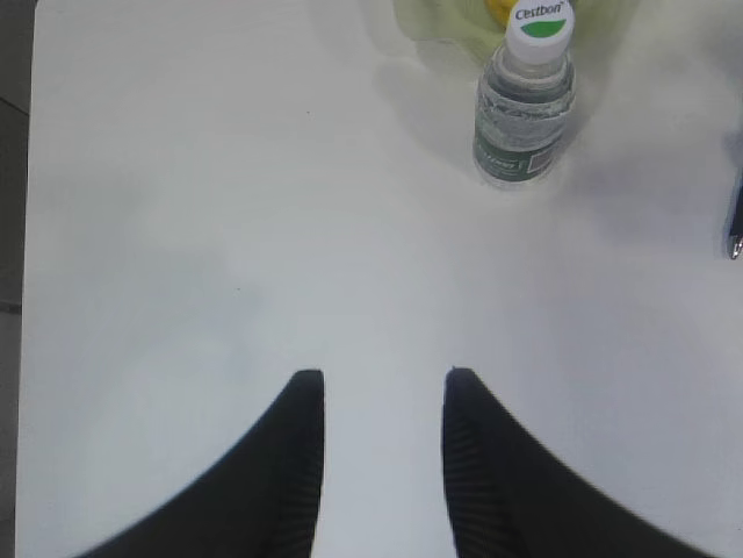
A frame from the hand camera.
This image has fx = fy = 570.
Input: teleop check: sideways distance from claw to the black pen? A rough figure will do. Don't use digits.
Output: right: ten inches
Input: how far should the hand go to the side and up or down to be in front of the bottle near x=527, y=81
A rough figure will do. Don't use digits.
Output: right: three inches and up: two inches
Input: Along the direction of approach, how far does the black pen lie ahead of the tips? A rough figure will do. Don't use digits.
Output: eleven inches
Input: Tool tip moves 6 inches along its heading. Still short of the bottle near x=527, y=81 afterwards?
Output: yes
